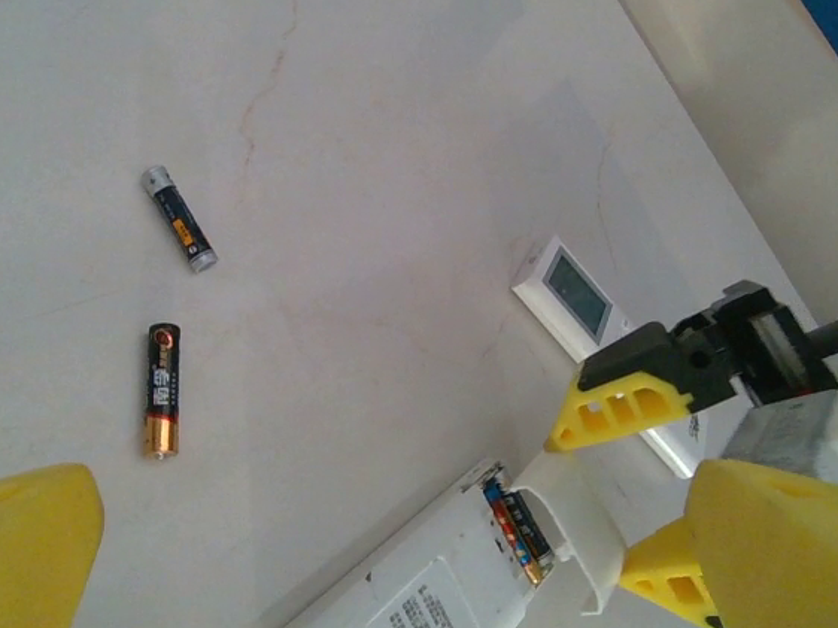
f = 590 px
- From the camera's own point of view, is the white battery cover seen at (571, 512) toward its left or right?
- right
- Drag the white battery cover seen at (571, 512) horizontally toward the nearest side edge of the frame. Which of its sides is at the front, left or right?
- right
